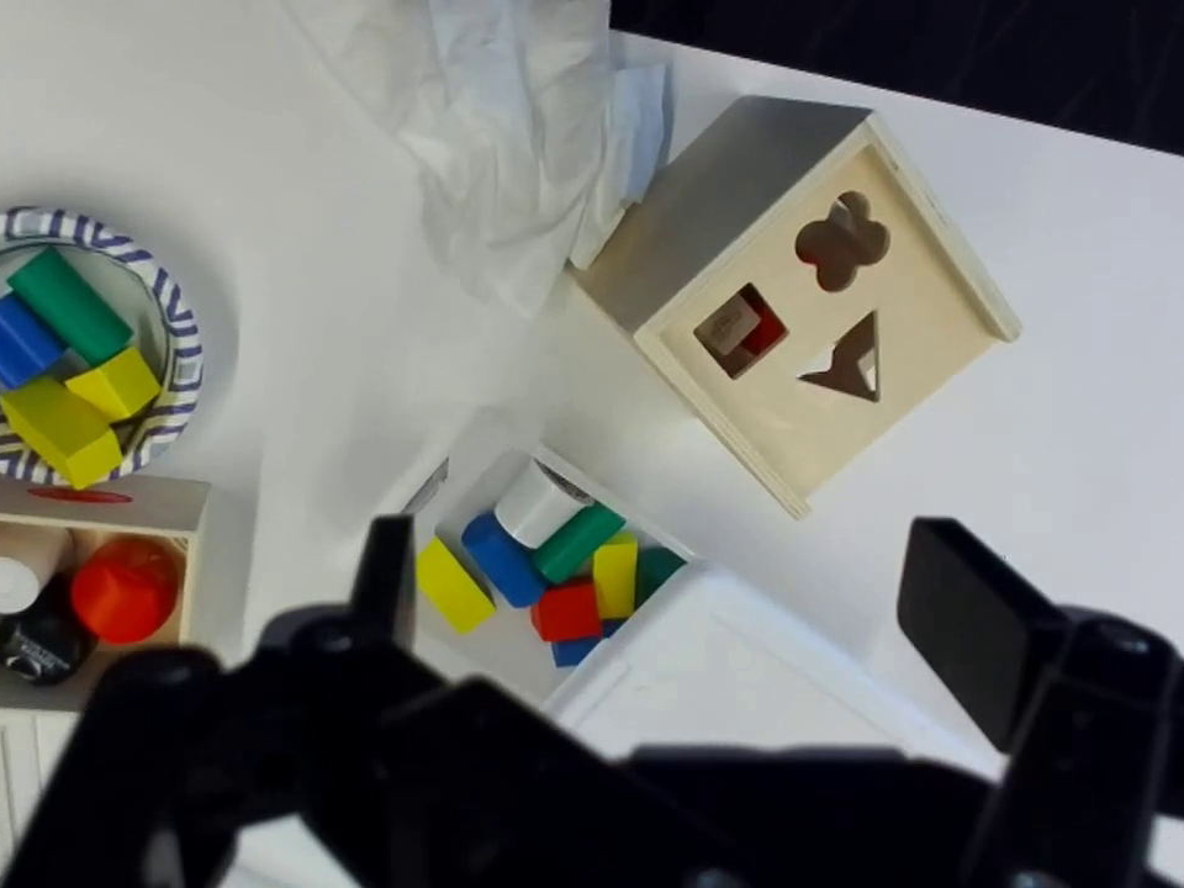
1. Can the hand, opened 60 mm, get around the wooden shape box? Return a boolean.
false
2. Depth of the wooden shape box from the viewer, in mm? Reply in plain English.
Along the camera's viewing axis, the wooden shape box is 436 mm out.
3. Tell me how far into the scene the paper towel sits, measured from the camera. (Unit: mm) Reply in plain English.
From where the picture was taken, the paper towel is about 492 mm away.
